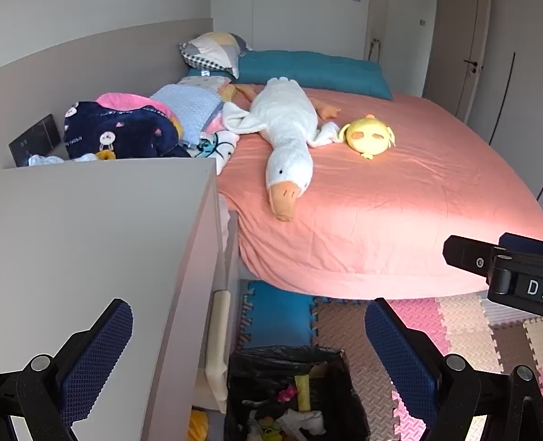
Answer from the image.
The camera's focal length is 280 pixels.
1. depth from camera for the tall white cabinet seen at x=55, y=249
approx. 25 centimeters
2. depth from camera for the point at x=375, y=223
approx. 83 centimeters
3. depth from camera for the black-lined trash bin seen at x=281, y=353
approx. 70 centimeters
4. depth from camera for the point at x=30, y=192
approx. 33 centimeters
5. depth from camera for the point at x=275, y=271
approx. 94 centimeters
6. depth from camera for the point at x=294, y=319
approx. 102 centimeters
